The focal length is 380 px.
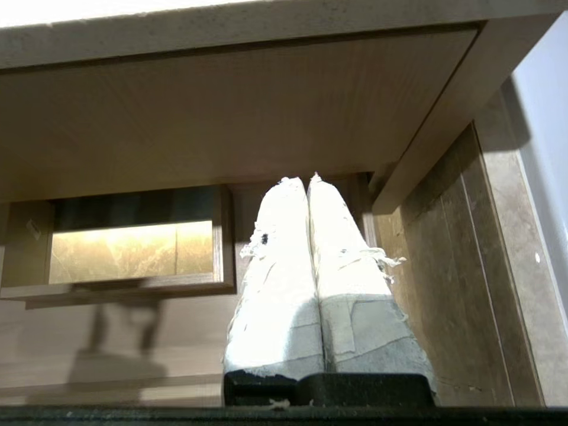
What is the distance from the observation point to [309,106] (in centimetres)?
40.4

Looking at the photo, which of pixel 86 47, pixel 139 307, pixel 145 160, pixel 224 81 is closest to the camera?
pixel 86 47

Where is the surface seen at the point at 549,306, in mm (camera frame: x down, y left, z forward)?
(104, -294, 423)

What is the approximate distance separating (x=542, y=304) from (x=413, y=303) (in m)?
0.39

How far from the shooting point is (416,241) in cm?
74.7

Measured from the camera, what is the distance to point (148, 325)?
74.4 cm

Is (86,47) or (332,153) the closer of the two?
(86,47)

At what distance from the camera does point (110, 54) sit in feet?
0.92

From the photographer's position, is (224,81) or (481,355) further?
(481,355)

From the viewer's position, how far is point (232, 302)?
75.0 centimetres

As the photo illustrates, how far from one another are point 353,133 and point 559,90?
262mm

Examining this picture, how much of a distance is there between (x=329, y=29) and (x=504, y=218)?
1.056ft

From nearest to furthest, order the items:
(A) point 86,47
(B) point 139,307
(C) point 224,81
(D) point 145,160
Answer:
(A) point 86,47 → (C) point 224,81 → (D) point 145,160 → (B) point 139,307

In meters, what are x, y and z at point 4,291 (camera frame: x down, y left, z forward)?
(0.139, 0.496, 0.652)

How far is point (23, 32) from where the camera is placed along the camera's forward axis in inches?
9.98

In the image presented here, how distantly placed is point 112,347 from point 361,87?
67.2 centimetres

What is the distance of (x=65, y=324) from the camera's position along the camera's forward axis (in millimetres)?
748

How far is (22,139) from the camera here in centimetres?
42.2

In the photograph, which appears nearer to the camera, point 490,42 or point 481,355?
point 490,42

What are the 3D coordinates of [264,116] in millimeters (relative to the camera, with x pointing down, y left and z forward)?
(-105, 21, 415)

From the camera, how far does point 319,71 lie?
345 millimetres

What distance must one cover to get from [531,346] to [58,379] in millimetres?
793

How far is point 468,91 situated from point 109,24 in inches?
13.73
